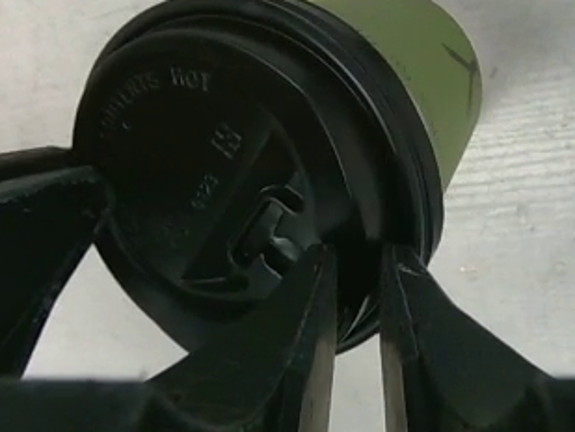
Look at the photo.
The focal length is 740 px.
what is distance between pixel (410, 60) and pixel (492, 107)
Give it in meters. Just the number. 0.068
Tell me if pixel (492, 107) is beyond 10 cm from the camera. Yes.
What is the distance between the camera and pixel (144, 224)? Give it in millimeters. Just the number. 176
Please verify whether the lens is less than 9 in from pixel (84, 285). No.
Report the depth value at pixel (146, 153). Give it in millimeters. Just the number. 167
